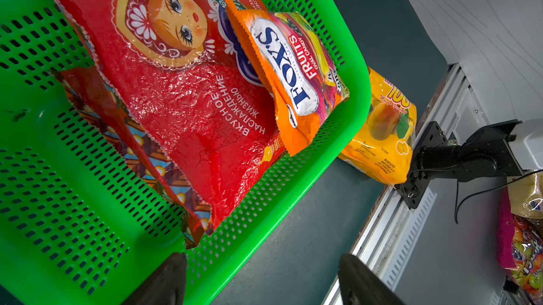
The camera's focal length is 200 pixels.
fingertips → the red bags located at [177, 109] ... 13.6 cm
left or right the orange bag located at [290, 81] ... Right
up-down alignment to the orange bag located at [290, 81], tool frame ... 5.8 cm up
